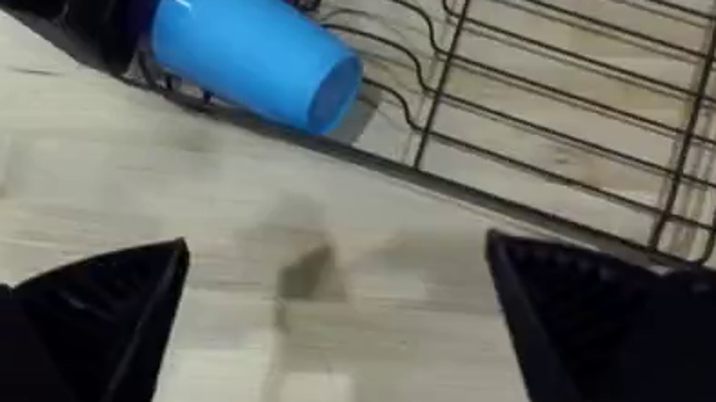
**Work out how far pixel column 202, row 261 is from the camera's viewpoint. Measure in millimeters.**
440 mm

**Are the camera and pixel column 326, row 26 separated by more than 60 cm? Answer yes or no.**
No

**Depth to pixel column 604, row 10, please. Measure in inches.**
18.4 in

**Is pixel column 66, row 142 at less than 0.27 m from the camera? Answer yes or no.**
No

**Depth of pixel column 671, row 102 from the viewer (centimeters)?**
46.0 cm

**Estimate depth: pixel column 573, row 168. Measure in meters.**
0.453 m

